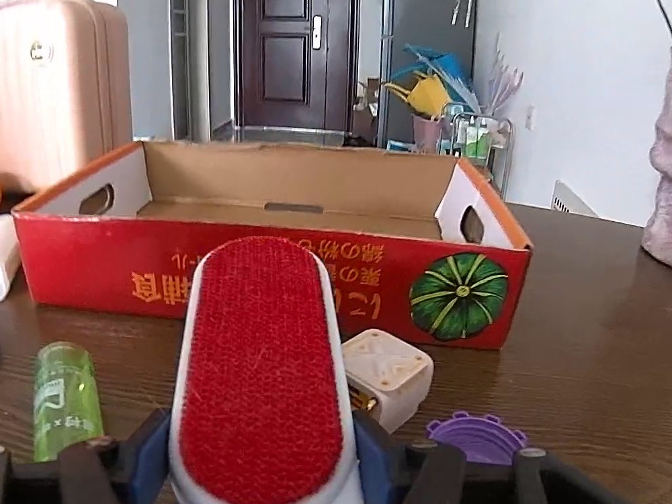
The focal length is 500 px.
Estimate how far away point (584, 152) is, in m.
1.112
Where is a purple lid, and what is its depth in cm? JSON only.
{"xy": [476, 439], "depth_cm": 20.0}
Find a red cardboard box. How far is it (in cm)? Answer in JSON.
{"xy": [99, 267], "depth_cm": 30.6}
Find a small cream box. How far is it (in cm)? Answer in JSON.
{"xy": [389, 375], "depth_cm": 22.0}
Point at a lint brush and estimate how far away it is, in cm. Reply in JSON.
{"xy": [261, 388], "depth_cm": 13.5}
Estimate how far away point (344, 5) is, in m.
3.928
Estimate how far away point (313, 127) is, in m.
4.572
